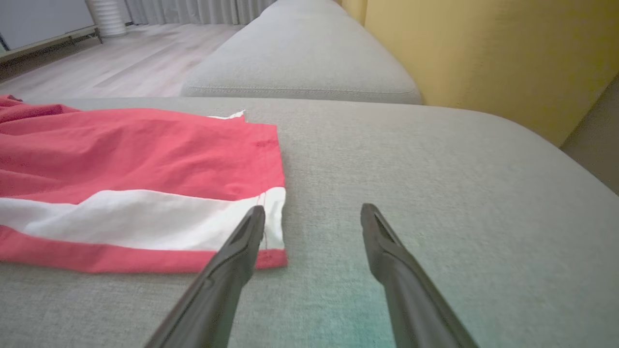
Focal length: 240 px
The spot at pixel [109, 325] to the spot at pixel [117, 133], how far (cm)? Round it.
14 centimetres
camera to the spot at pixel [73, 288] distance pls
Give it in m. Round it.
0.13 metres
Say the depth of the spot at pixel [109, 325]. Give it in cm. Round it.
12 centimetres
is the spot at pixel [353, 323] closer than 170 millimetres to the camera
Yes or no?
Yes
